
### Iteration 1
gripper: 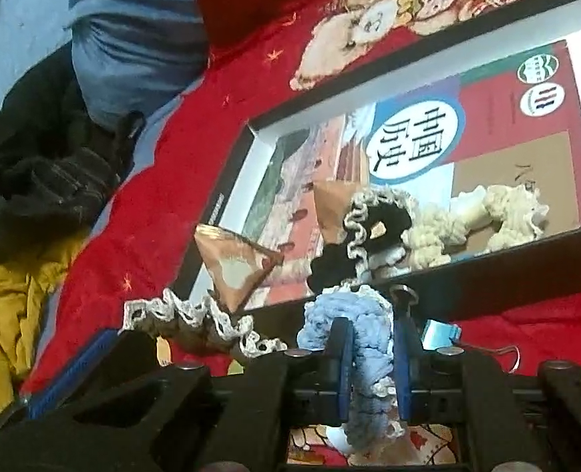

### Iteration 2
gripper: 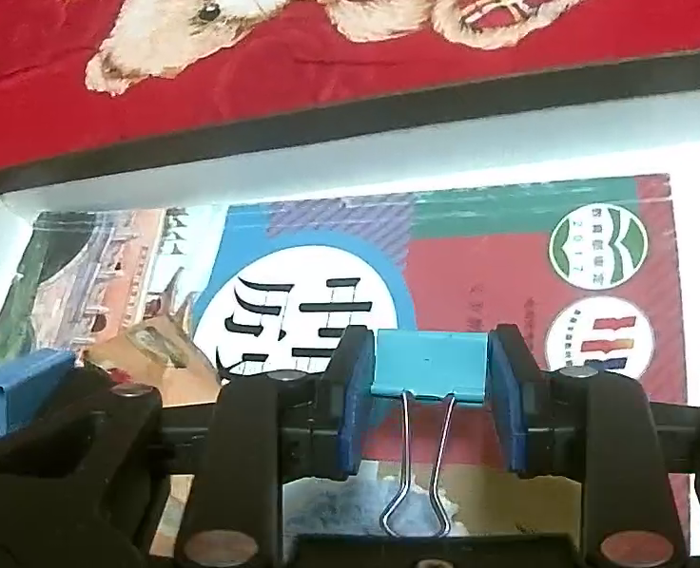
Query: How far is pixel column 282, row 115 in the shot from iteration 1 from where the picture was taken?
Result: 43.3 cm.
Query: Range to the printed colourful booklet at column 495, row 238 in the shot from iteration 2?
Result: 21.6 cm.
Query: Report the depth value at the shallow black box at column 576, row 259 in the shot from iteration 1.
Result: 17.4 cm.
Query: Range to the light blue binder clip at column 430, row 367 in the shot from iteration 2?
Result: 13.7 cm.
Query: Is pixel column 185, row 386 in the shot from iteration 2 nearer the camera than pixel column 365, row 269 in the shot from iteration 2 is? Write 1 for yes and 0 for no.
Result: 1
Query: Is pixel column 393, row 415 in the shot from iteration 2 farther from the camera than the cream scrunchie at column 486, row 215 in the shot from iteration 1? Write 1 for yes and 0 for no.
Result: 0
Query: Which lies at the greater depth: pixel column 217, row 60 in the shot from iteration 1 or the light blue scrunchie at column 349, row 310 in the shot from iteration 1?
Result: Pixel column 217, row 60 in the shot from iteration 1.
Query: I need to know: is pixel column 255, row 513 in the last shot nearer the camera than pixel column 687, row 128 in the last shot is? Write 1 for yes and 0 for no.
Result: 1
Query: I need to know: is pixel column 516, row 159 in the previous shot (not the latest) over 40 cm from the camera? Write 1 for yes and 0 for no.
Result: 0
